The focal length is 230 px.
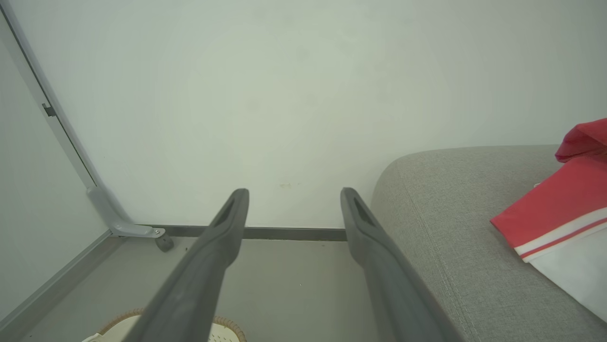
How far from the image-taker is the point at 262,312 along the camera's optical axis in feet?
1.897

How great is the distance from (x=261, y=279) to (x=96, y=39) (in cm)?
73.5

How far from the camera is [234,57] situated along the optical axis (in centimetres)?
50.8

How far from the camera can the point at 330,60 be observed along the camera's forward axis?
0.484 metres

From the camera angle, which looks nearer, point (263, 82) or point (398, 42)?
point (398, 42)

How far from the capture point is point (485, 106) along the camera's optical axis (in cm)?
48.4

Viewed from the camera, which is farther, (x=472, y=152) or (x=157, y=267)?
(x=157, y=267)

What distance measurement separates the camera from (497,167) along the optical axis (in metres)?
0.368

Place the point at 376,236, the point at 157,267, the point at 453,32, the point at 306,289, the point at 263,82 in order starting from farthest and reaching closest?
the point at 157,267, the point at 306,289, the point at 263,82, the point at 453,32, the point at 376,236

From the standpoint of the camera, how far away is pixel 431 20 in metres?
0.421

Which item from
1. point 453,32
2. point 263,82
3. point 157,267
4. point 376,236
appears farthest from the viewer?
point 157,267

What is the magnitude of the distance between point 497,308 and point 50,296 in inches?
40.04

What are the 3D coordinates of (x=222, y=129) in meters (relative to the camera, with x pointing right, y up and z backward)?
(-0.217, 0.154, -0.606)

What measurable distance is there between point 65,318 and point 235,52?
83.6 centimetres

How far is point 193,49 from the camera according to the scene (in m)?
0.511

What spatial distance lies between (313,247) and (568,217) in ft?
1.962

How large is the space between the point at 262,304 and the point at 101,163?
67.8 centimetres

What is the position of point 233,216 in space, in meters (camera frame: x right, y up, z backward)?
(-0.030, -0.012, -0.097)

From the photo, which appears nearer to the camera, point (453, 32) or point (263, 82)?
point (453, 32)

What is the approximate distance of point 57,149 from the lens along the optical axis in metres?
0.647

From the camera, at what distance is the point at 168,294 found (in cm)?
6.4

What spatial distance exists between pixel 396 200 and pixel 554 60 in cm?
41.4

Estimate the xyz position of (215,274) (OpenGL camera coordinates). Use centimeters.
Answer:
(-3.0, -2.9, -7.7)
